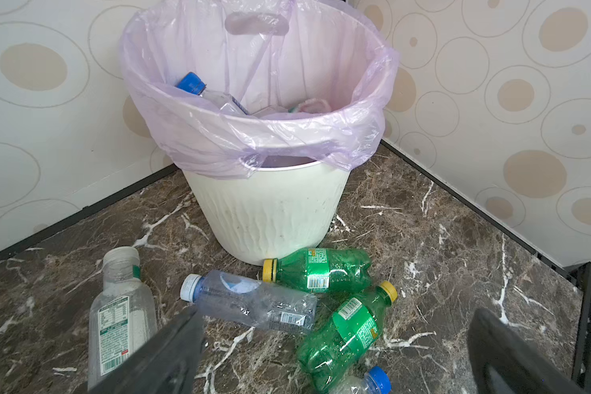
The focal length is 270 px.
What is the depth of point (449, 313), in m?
0.43
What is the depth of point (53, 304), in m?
0.36
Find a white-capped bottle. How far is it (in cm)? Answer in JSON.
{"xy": [122, 311], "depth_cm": 31.6}
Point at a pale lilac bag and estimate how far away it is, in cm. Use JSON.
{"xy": [271, 47], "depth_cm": 41.1}
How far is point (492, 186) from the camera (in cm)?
60.5
